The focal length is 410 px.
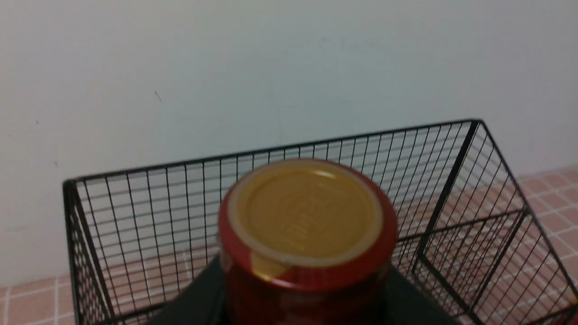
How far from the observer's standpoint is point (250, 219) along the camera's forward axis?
7.5 centimetres

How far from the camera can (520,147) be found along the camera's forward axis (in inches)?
26.63

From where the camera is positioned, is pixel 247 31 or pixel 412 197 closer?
pixel 247 31

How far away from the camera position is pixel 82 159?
40.1cm

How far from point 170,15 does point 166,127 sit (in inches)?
4.39

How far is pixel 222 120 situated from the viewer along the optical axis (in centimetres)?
43.1

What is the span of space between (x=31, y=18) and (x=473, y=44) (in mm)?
459

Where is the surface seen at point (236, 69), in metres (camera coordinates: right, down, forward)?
(-0.054, -0.096, 0.402)

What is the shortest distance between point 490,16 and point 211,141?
1.162ft

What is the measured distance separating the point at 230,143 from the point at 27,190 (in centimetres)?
20.3

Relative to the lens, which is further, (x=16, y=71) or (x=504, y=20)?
(x=504, y=20)

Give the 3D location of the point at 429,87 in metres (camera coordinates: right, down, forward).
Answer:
(0.174, -0.101, 0.514)

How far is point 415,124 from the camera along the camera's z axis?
1.798 ft

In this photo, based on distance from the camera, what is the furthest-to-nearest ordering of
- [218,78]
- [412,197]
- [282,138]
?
[412,197] > [282,138] > [218,78]

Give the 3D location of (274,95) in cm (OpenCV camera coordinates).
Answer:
(-1.7, -7.7, 43.7)

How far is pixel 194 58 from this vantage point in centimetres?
37.9

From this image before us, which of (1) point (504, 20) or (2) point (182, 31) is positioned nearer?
(2) point (182, 31)

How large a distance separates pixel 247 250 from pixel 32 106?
36.3 centimetres

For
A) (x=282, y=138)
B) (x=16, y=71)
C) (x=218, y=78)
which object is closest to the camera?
(x=16, y=71)

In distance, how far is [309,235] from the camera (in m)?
0.072

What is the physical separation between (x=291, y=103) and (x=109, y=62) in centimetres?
18.6

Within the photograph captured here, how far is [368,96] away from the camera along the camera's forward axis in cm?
48.5

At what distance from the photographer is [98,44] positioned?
342 millimetres
